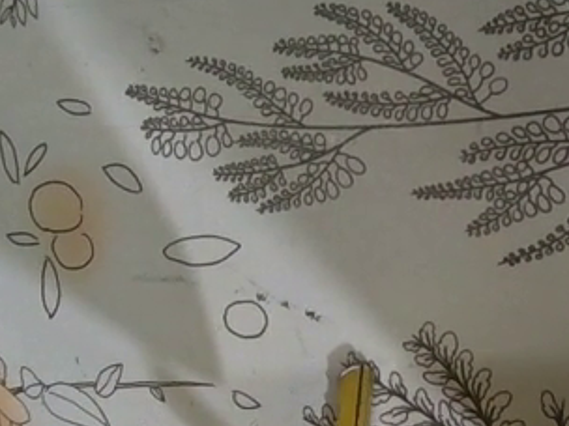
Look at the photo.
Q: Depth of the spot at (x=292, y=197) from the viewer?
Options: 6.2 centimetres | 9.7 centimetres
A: 9.7 centimetres
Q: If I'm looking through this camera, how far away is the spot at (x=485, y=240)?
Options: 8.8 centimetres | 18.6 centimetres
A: 8.8 centimetres
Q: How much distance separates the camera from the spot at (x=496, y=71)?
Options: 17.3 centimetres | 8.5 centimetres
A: 8.5 centimetres
